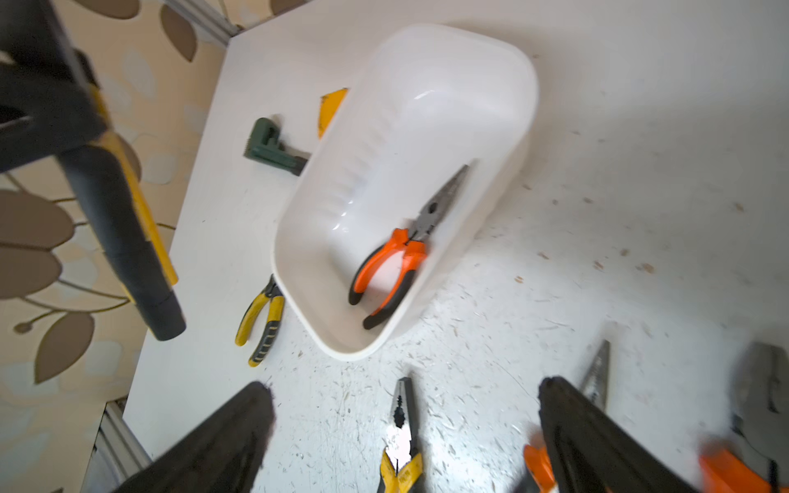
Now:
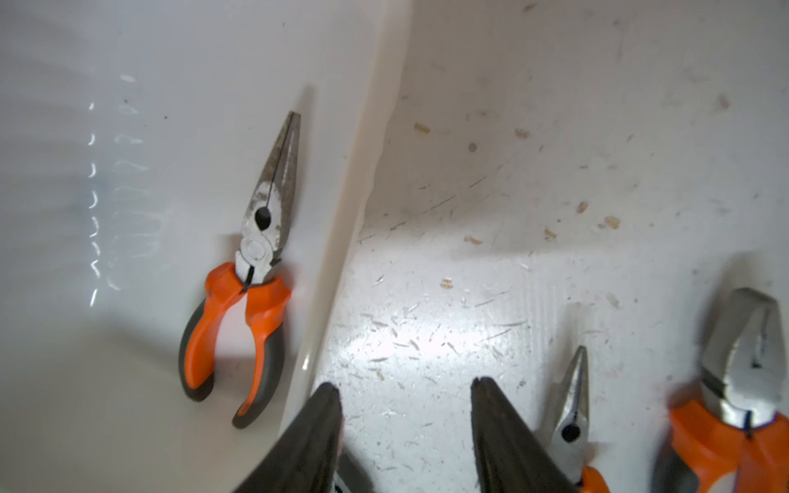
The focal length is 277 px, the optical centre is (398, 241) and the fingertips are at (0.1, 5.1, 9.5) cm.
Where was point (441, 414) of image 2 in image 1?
[489, 381]
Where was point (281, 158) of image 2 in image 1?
[454, 182]
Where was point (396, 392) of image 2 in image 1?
[462, 349]
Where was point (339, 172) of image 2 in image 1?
[476, 199]
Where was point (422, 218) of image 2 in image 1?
[514, 235]
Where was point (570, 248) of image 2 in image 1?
[613, 279]
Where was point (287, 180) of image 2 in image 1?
[452, 193]
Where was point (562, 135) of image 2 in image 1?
[614, 205]
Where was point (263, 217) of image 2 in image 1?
[432, 208]
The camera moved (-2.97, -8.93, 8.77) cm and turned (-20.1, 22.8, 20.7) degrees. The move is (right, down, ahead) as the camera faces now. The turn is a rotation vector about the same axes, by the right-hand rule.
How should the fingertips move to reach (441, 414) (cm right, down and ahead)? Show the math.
Match in image 1: (489, 381)
Lens distortion: small
Corrected for the turn = (489, 381) rotated by (20.1, -22.8, -20.7) degrees = (395, 254)
Shift in y = 254 - 414 = -160 px
Pixels from centre = 254 - 241 = 13 px
Depth = (focal length * move down - pixels from centre * move ahead) / shift = (277 * (-8.93) - 13 * 8.77) / (-160) = (-2473.61 - 114.01) / (-160) = -2587.62 / (-160) = 16.2 cm
Right of the camera ≈ 2.5 cm
Down from the camera ≈ 9.5 cm
From the fingertips = (right, down, depth) - fingertips = (2.5, 9.5, 16.2) - (0.1, 5.1, 9.5) = (2.4, 4.4, 6.7) cm
Between the fingers? no
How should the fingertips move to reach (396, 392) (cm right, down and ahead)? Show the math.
Match in image 1: (462, 349)
Lens distortion: small
Corrected for the turn = (462, 349) rotated by (20.1, -22.8, -20.7) degrees = (365, 239)
Shift in y = 239 - 392 = -153 px
Pixels from centre = 239 - 241 = -2 px
Depth = (focal length * move down - pixels from centre * move ahead) / shift = (277 * (-8.93) - (-2) * 8.77) / (-153) = (-2473.61 - (-17.54)) / (-153) = -2456.07 / (-153) = 16.1 cm
Right of the camera ≈ -0.1 cm
Down from the camera ≈ 8.2 cm
From the fingertips = (right, down, depth) - fingertips = (-0.1, 8.2, 16.1) - (0.1, 5.1, 9.5) = (-0.2, 3.1, 6.6) cm
Between the fingers? no
